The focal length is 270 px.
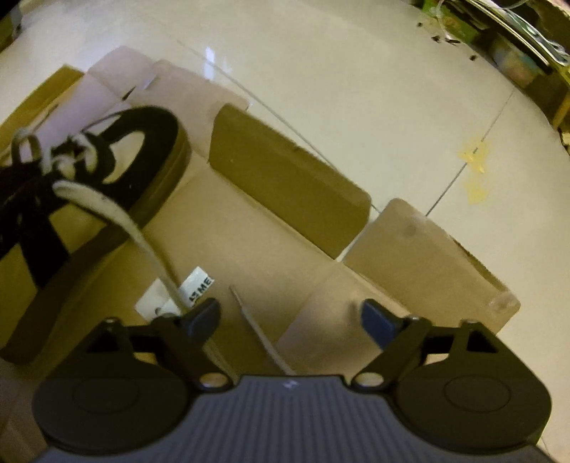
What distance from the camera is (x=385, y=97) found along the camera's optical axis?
0.340 m

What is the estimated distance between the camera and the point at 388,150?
29.4 centimetres

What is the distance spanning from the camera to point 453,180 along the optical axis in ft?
0.986

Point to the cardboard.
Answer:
(249, 249)

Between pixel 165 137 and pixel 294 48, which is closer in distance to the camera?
pixel 165 137

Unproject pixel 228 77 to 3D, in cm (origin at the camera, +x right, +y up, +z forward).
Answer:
(-8.6, 21.4, 29.8)

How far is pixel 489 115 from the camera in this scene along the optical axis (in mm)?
421

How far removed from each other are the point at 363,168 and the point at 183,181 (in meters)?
0.183

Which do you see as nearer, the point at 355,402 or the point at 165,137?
the point at 355,402

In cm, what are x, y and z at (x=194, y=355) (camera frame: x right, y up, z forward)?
(-2.8, -3.3, 6.7)

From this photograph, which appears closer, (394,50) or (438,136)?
(438,136)

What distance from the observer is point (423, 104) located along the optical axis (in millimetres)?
359

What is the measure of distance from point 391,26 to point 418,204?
1.990 ft

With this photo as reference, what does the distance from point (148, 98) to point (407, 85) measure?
40.0cm

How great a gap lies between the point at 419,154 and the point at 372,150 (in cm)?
7.3

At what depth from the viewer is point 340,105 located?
310 millimetres

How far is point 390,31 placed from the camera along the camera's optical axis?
49.3 centimetres

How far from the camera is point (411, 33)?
52.7 cm
